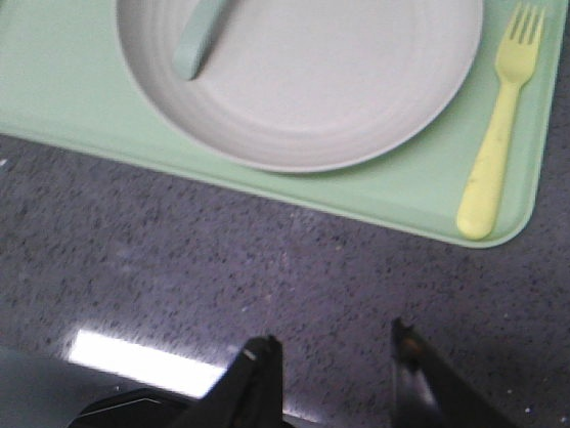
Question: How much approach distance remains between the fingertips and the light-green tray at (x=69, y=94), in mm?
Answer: 245 millimetres.

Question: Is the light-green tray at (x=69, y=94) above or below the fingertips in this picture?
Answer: Above.

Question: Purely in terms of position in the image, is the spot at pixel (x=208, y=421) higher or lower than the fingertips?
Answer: Lower.

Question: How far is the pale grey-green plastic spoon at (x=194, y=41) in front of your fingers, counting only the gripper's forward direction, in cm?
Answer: 25.2 centimetres.

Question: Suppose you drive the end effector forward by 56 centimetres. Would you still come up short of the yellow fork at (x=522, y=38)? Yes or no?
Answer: No.

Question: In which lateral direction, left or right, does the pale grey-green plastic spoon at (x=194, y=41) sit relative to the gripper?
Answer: Left.

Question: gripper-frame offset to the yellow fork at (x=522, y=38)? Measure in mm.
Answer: 125 millimetres right, 74 millimetres up, 261 millimetres forward.

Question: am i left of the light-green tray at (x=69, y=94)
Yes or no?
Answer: No.

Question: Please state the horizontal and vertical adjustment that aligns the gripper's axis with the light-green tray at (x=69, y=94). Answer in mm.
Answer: 172 millimetres left, 39 millimetres up.

